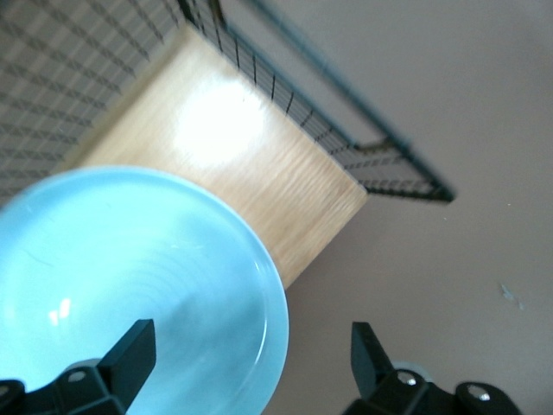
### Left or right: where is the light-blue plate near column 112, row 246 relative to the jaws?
Left

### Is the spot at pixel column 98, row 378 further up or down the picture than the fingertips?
Down

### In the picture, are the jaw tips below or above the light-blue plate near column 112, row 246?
Below

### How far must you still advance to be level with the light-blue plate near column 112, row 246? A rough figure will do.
Roughly 4 cm

